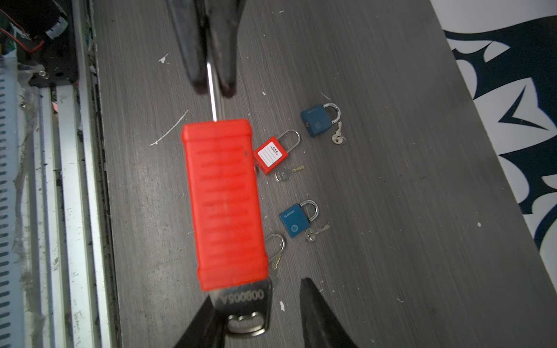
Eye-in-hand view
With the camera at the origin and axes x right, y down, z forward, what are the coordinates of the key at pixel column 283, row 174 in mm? (28, -1, 322)
